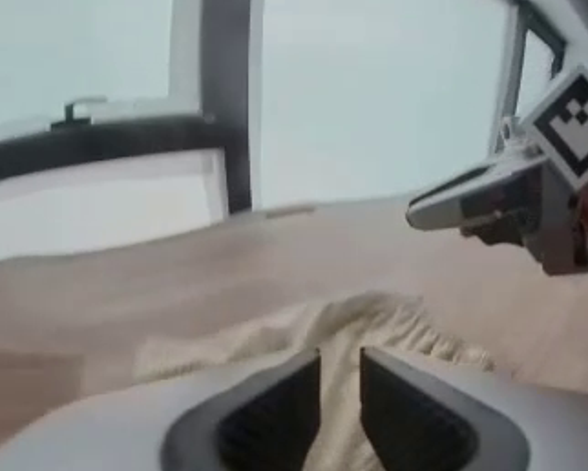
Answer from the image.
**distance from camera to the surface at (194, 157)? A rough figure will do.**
82 cm

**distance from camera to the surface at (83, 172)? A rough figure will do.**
71 cm

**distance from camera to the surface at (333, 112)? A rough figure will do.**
97 cm

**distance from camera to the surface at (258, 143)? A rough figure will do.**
91 cm

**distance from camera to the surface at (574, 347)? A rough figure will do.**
24 cm

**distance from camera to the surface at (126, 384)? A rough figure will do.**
25 cm

